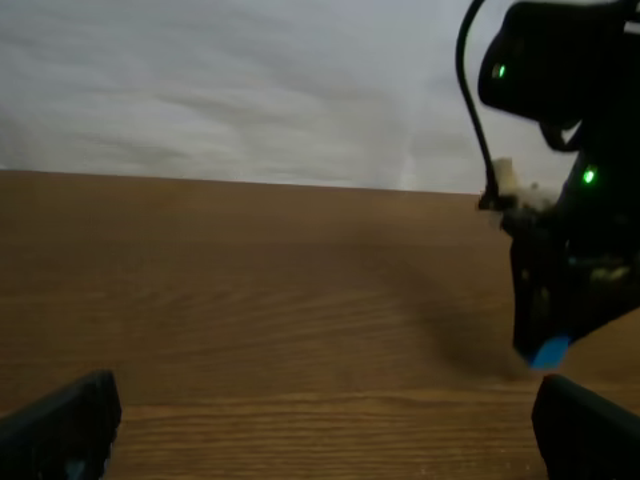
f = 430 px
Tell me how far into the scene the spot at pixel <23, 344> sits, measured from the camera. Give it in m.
~0.322 m
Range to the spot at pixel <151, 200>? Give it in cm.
~54.4 cm
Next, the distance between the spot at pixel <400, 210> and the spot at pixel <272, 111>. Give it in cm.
~22.4 cm
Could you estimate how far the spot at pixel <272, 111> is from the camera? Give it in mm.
~590 mm
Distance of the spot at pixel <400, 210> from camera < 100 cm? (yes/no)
yes
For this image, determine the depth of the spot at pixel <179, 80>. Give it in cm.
~55.1 cm
